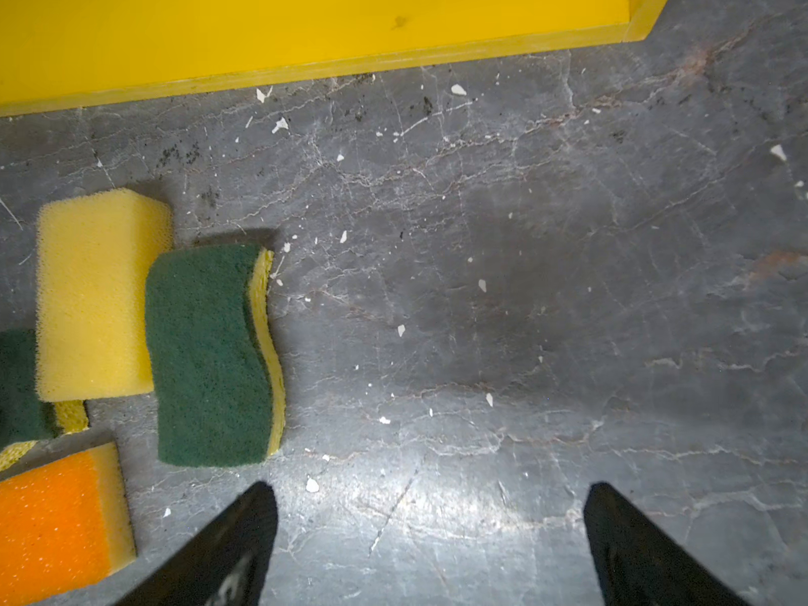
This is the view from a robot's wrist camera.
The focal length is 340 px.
Which side edge of the image is the green sponge at [218, 384] not close to, right or left?

right

Is there more horizontal room between the yellow sponge at [104, 234] and the right edge of the photo than between it and the left edge?

yes

